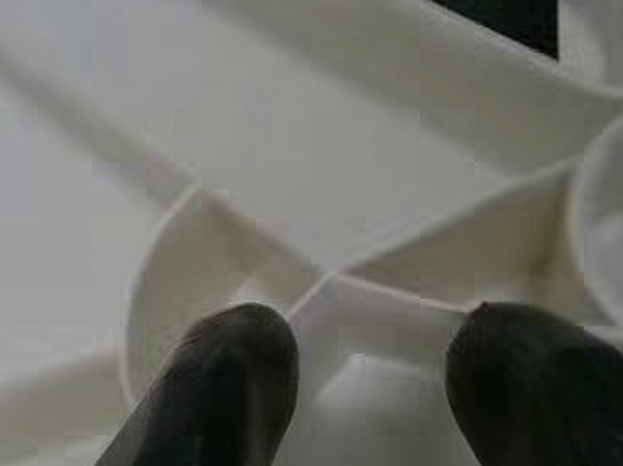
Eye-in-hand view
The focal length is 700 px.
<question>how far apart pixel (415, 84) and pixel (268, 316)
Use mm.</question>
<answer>Close to 76 mm.</answer>
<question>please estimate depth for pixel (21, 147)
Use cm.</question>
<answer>The camera is 17.1 cm from pixel (21, 147).</answer>
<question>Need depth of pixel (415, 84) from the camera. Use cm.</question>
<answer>About 15.1 cm from the camera.</answer>
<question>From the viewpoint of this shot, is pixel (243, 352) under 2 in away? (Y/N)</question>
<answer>N</answer>
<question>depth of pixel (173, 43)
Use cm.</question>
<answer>Depth: 17.4 cm.</answer>
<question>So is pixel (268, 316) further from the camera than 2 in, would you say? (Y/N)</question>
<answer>Y</answer>
